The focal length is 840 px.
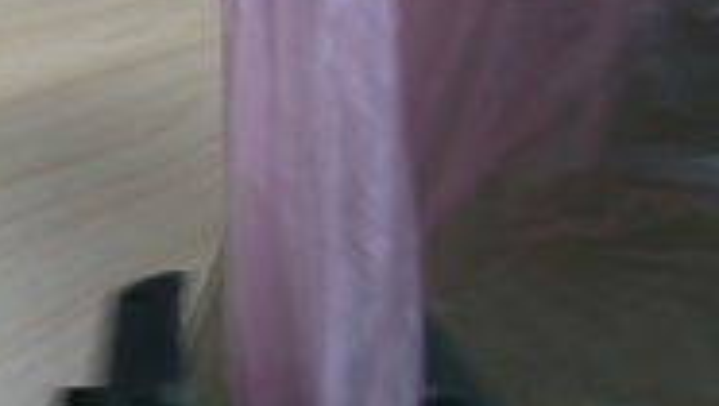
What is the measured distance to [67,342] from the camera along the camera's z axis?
0.706 ft

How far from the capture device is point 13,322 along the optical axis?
0.21m

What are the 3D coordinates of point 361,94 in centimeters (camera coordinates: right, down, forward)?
(0.0, -0.9, 7.7)

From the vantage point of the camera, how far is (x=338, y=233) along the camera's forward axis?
78mm

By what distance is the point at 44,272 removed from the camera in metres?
0.23

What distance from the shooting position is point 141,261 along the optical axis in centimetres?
25.6

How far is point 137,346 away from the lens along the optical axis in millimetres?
87

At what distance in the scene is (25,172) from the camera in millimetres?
262

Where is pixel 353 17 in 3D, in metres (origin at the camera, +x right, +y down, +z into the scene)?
(-0.001, -0.016, 0.077)

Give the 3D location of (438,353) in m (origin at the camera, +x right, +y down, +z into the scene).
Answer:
(0.008, 0.016, 0.092)

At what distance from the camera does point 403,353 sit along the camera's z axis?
3.16 inches

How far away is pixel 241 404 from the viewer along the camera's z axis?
86 mm
